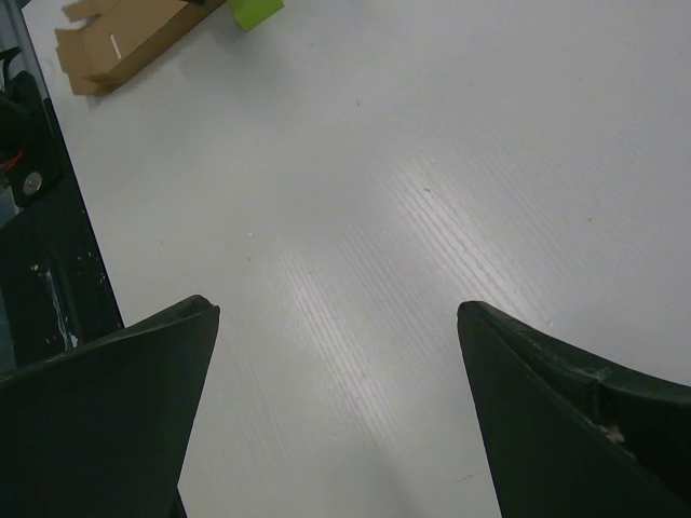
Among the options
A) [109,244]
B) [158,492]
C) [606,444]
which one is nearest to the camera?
[606,444]

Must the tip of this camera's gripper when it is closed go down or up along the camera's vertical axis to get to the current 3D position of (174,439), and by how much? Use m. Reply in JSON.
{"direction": "down", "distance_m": 0.031}

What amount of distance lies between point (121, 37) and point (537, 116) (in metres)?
0.493

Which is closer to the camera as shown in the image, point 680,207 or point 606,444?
point 606,444

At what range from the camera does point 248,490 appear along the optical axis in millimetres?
324

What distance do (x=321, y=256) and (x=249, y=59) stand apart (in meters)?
0.234

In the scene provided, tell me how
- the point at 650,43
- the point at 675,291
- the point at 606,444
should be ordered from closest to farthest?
1. the point at 606,444
2. the point at 675,291
3. the point at 650,43

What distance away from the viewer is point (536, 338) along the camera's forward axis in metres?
0.103

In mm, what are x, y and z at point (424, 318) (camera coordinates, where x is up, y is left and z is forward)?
(-47, -60, 312)

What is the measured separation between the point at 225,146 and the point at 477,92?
0.787 feet

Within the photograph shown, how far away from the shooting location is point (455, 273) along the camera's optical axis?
1.026 feet

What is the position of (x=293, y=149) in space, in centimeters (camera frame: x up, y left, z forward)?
(9.8, 4.6, 39.0)

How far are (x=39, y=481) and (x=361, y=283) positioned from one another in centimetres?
27.7

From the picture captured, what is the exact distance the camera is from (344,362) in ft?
1.062

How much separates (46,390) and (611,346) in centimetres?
29.9

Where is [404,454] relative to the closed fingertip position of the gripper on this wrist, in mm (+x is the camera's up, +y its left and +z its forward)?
(-120, -45, 143)

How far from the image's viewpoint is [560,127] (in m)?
0.314

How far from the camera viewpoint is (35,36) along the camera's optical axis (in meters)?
0.592

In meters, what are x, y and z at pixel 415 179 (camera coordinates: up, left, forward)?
(0.061, -0.058, 0.342)

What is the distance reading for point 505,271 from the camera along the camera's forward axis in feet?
0.988

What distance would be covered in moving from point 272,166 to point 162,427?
31.3cm

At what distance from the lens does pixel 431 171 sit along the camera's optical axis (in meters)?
0.340

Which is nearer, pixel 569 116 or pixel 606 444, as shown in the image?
pixel 606 444

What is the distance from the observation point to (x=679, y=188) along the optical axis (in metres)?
0.278

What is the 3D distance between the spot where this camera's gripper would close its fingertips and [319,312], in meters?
0.194

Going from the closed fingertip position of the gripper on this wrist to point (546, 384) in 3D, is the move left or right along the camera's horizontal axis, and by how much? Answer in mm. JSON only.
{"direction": "right", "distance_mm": 45}

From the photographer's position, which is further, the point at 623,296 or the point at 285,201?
the point at 285,201
